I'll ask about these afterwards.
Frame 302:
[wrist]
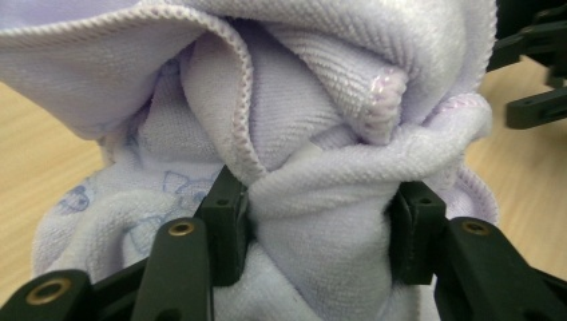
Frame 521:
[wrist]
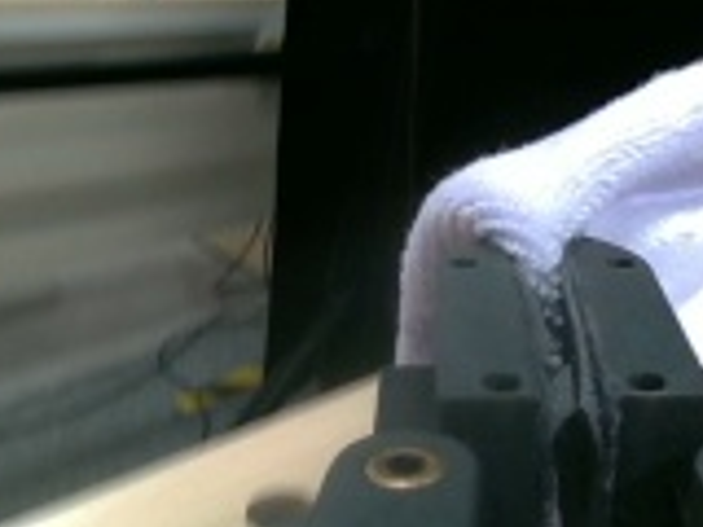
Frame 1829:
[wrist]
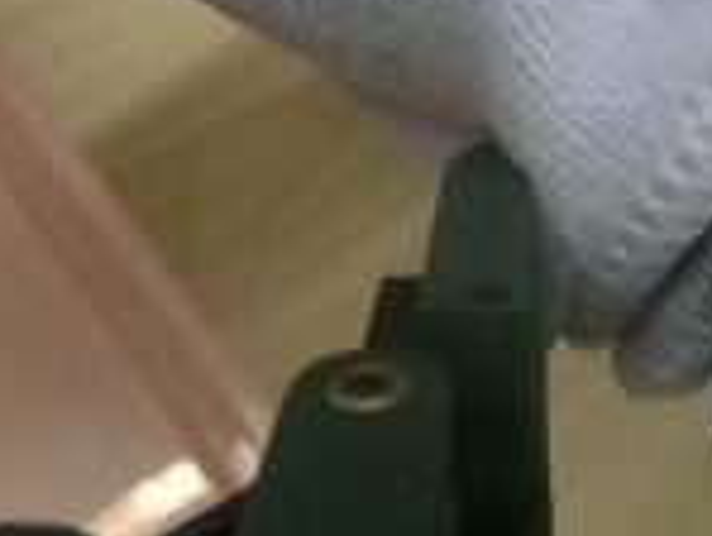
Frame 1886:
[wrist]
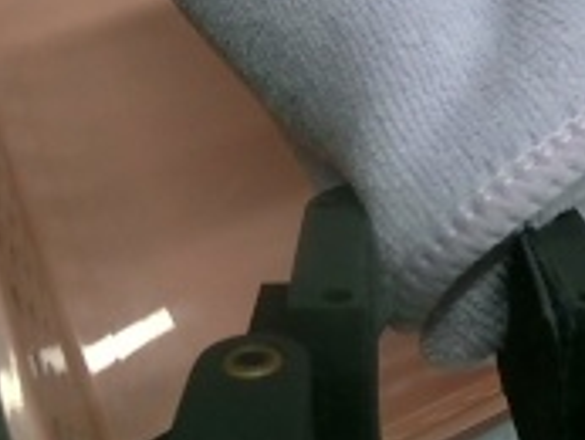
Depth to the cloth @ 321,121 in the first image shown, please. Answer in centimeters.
About 7.2 centimeters.
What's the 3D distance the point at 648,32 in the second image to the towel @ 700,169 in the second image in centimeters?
127.8 centimeters or so.
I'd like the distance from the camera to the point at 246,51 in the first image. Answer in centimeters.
7.1 centimeters, roughly.
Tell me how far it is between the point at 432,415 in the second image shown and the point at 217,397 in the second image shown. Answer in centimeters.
186.1 centimeters or so.
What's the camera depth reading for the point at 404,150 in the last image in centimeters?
Roughly 9.1 centimeters from the viewpoint.
